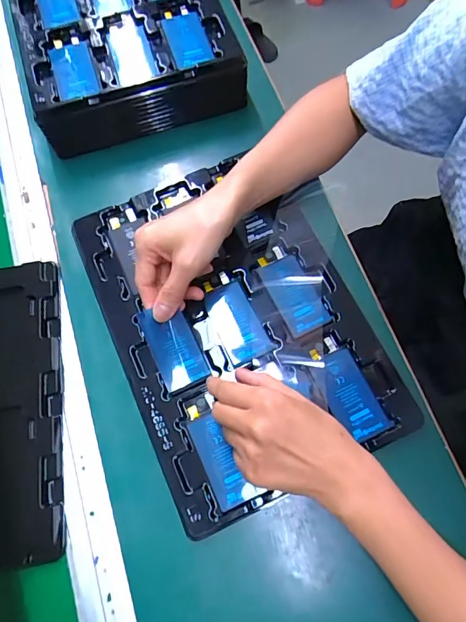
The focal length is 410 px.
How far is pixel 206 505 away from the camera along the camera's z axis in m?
0.345

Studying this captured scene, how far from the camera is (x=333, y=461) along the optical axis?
306 mm

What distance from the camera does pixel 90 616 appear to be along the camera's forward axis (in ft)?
1.093

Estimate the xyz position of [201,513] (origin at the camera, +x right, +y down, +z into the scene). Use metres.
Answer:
(-0.027, 0.170, 0.343)

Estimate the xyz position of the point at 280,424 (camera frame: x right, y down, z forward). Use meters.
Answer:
(0.036, 0.085, 0.305)

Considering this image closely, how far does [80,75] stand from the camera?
1.477 ft

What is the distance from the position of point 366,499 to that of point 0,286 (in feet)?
1.282

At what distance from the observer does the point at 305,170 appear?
0.416 meters

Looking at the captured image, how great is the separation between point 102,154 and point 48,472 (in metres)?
0.347

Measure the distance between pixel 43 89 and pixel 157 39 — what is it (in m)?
0.136

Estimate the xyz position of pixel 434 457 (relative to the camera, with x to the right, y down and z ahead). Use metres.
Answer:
(0.176, 0.128, 0.357)

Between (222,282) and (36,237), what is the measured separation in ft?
0.707

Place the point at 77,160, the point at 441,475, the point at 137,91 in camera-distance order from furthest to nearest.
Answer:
1. the point at 77,160
2. the point at 137,91
3. the point at 441,475

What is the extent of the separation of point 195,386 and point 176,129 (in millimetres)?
304

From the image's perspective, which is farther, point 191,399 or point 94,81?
point 94,81

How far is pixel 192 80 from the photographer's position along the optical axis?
1.424 feet

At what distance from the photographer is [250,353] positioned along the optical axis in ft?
1.275

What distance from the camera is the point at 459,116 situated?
360mm

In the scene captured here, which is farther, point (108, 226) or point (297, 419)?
point (108, 226)

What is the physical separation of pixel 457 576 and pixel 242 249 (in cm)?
32.9

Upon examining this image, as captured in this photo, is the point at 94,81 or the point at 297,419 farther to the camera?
the point at 94,81

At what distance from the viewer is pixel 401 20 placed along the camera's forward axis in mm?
1421

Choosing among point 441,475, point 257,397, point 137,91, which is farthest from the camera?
point 137,91
